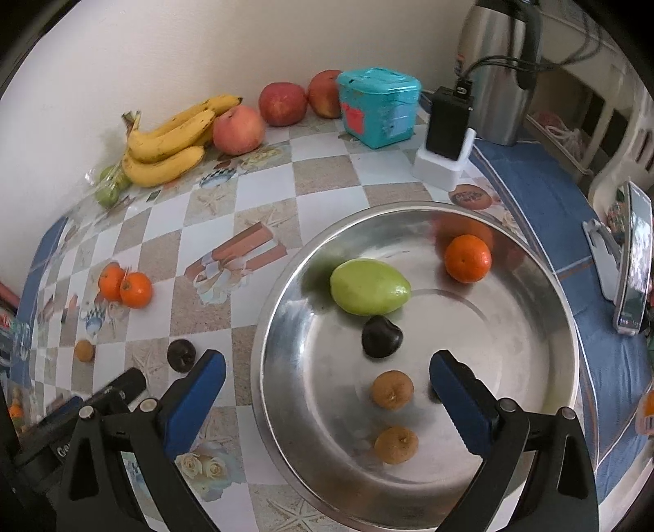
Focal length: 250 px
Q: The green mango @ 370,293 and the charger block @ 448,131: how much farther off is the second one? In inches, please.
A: 1.1 inches
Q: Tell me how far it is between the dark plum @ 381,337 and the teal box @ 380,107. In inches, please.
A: 9.0 inches
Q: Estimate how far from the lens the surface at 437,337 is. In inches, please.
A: 6.6 inches
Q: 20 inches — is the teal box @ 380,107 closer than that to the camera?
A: yep
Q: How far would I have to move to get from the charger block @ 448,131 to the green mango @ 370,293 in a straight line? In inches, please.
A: 6.7 inches
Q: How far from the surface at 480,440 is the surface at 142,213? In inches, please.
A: 15.8 inches
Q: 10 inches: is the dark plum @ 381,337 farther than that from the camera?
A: nope
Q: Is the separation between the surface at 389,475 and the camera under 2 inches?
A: nope
